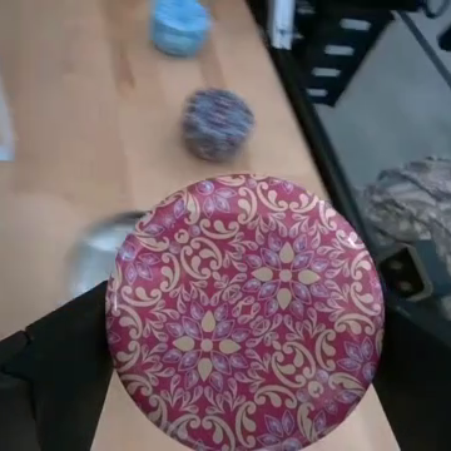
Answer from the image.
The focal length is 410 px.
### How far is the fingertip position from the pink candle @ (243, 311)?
24 mm.

